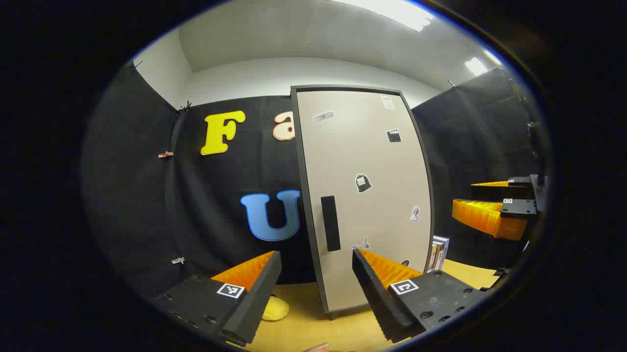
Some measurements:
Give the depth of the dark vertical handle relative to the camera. 32.8 centimeters
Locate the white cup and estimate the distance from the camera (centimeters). no white cup visible
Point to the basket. not found
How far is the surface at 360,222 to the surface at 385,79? 177.1 centimeters
